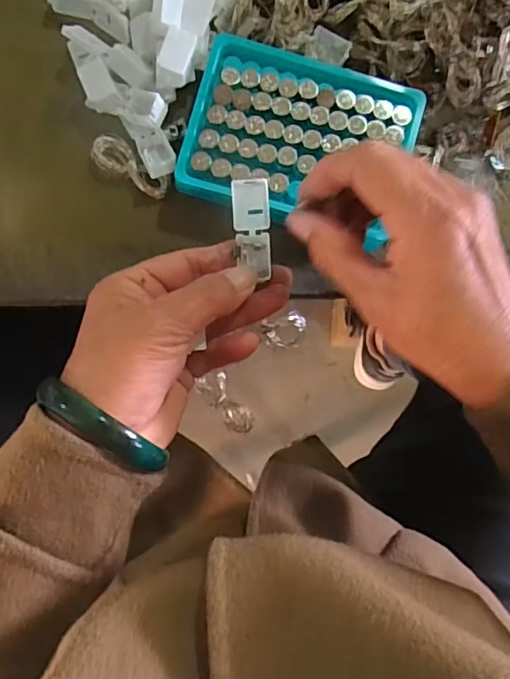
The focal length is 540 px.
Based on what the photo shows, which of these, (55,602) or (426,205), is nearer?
(426,205)

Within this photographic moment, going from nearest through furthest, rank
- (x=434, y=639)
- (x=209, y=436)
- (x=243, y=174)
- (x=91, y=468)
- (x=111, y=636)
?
(x=434, y=639)
(x=111, y=636)
(x=91, y=468)
(x=243, y=174)
(x=209, y=436)

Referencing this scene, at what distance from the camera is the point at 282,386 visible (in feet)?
3.396

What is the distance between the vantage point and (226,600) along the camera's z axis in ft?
0.693

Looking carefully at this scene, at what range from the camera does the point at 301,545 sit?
228 mm

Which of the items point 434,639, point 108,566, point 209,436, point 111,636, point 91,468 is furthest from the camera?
point 209,436

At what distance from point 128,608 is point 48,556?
1.71 inches

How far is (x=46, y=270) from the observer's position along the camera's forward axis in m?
0.329

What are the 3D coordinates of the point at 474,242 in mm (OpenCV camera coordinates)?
(89, -39, 220)

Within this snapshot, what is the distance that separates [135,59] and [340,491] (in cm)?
31.8

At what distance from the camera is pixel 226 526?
42.5 cm

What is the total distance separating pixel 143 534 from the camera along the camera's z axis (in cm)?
44.1

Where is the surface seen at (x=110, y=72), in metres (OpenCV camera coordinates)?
(-0.085, -0.158, 0.319)

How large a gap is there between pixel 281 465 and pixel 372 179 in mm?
261

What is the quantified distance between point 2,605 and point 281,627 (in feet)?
0.381

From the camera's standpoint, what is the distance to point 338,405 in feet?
3.378

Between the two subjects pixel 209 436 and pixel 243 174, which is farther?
pixel 209 436

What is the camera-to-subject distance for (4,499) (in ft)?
0.750

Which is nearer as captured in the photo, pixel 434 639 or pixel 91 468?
pixel 434 639

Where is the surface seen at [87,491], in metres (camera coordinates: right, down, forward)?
(-0.073, 0.066, 0.236)

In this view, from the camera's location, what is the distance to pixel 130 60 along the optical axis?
12.62 inches

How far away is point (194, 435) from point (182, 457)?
587mm
